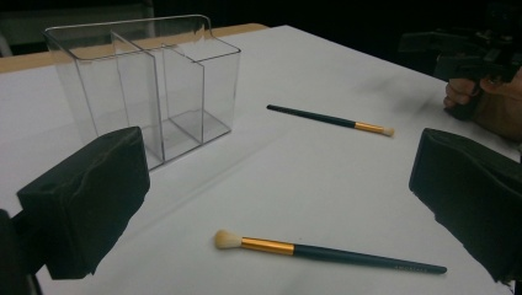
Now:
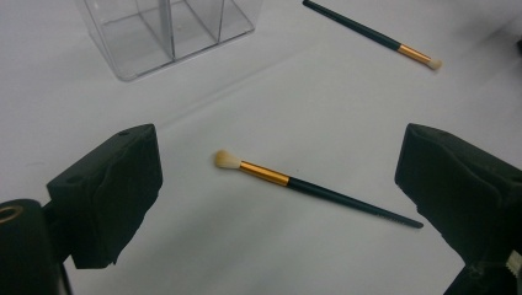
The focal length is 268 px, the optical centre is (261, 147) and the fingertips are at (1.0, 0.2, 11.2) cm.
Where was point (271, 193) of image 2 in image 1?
[280, 265]
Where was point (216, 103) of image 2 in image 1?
[207, 191]
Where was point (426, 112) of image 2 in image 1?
[399, 168]
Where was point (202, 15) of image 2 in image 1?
[186, 126]
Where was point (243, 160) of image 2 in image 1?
[243, 236]
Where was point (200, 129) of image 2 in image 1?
[195, 216]
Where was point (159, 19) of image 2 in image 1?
[151, 133]
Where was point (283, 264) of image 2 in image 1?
out of view
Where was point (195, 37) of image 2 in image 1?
[180, 143]
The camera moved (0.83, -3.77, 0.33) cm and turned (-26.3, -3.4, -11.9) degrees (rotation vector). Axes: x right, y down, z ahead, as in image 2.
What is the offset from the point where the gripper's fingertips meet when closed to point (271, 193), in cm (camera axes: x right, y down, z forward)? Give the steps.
Same point in image 1: (280, 265)
Lens distortion: small
Without the rotation = (280, 265) rotated by (26.3, 3.4, 11.9) degrees = (283, 139)
Disparity in y = 139 - 193 = -54 px
Pixels from centre = 139 - 147 = -8 px
Depth = (focal length * move down - pixels from centre * move ahead) / disparity = (268 * (-3.77) - (-8) * 0.33) / (-54) = (-1010.36 - (-2.64)) / (-54) = -1007.72 / (-54) = 18.7 cm
Right of the camera = (x - centre x) * depth / focal length = (271 - 261) * 18.7 / 268 = 0.7 cm
Down from the camera = (y - centre y) * depth / focal length = (193 - 147) * 18.7 / 268 = 3.2 cm
From the fingertips = (right, down, depth) - fingertips = (0.7, 3.2, 18.7) - (1.0, 0.2, 11.2) = (-0.3, 3.0, 7.5) cm
Between the fingers? no
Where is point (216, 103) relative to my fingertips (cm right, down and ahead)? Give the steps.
Same point in image 1: (207, 191)
Lens distortion: small
Without the rotation = (207, 191) rotated by (26.3, 3.4, 11.9) degrees = (227, 55)
Disparity in y = 55 - 103 = -48 px
Pixels from centre = 55 - 147 = -92 px
Depth = (focal length * move down - pixels from centre * move ahead) / disparity = (268 * (-3.77) - (-92) * 0.33) / (-48) = (-1010.36 - (-30.36)) / (-48) = -980 / (-48) = 20.4 cm
Right of the camera = (x - centre x) * depth / focal length = (216 - 261) * 20.4 / 268 = -3.4 cm
Down from the camera = (y - centre y) * depth / focal length = (103 - 147) * 20.4 / 268 = -3.3 cm
From the fingertips = (right, down, depth) - fingertips = (-3.4, -3.3, 20.4) - (1.0, 0.2, 11.2) = (-4.4, -3.5, 9.2) cm
Between the fingers? no
